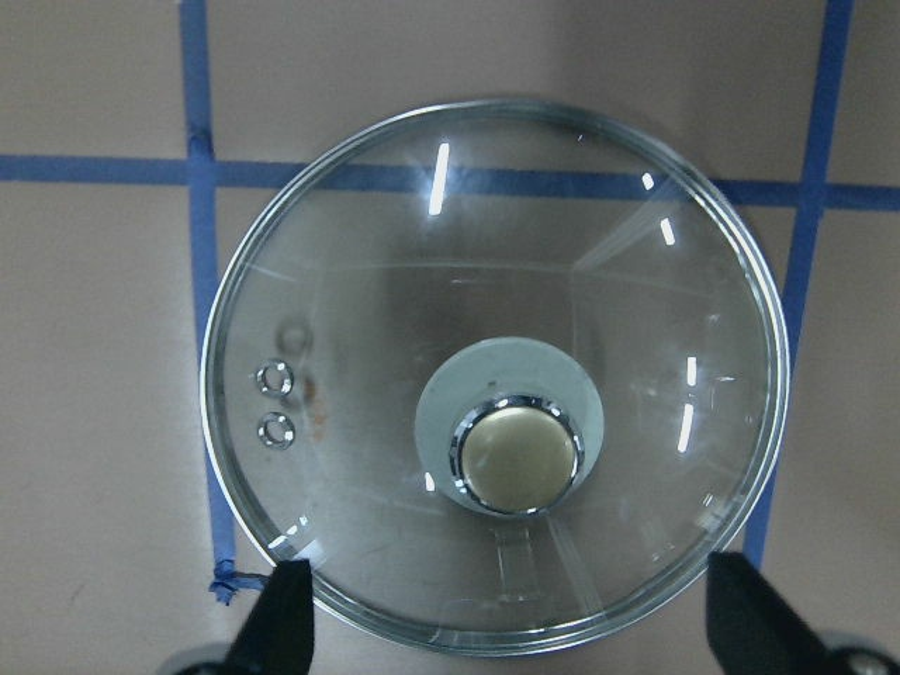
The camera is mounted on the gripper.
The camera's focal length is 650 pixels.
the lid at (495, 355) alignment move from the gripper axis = 2 millimetres right and 45 millimetres up
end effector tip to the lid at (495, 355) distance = 85 millimetres
